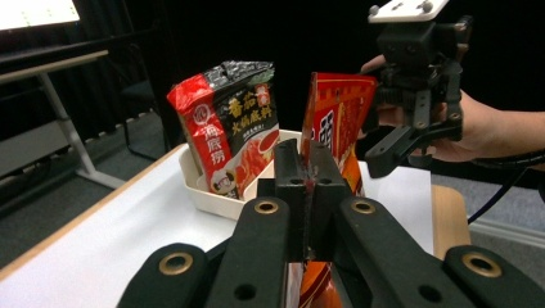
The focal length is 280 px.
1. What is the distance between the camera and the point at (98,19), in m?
2.118 m
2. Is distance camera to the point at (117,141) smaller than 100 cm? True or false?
False
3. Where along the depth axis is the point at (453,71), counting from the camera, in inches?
9.0 in
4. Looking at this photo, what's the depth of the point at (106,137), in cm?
224.2 cm
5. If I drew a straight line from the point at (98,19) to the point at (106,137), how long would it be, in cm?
90.7 cm
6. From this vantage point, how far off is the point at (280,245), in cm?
5.9 cm
